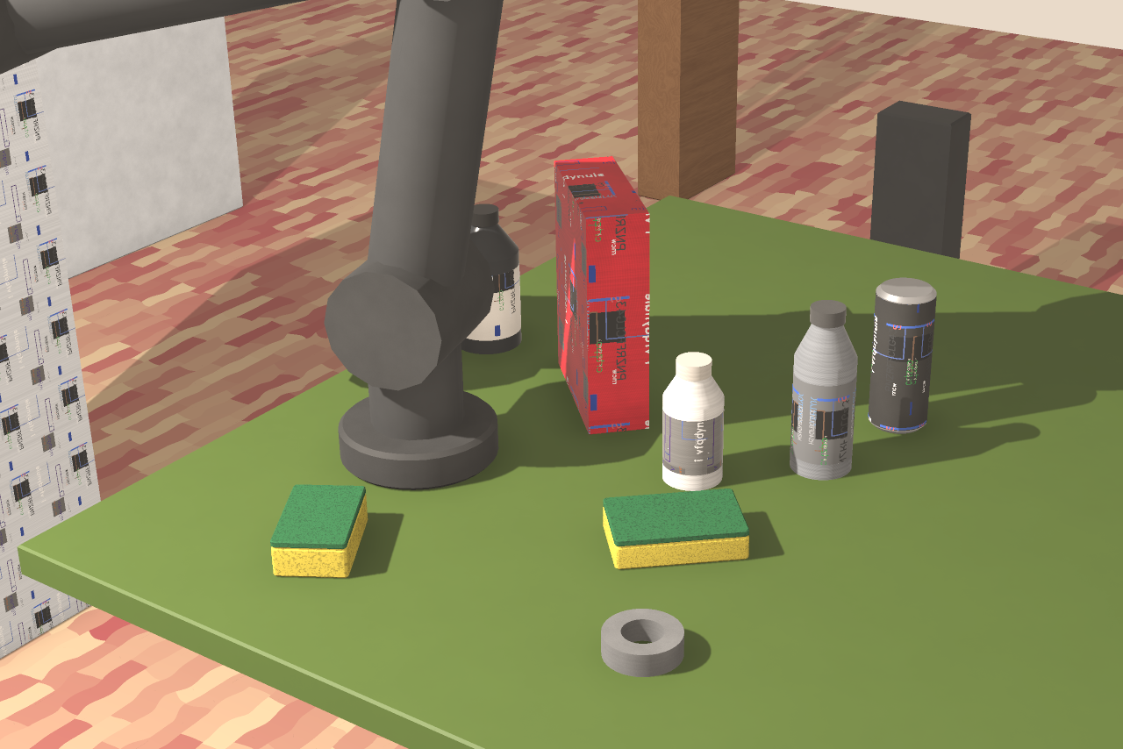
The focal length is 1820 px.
From this vantage point, how far off is the bottle @ column 692, row 425? Roughly is fine.
=> 5 ft or so.
For this image, determine the depth of the sponge @ column 675, row 529. Roughly is fine.
=> Looks like 5 ft.
Is the spot at column 859, row 322 less than 3.8 ft from the camera?
=> No
Is the distance from the camera to the spot at column 393, row 454 greater than the distance to the spot at column 662, row 49?
=> No
Estimate how far from the lens the spot at column 38, row 617 is. Roughly is fine.
=> It's about 9 ft away.
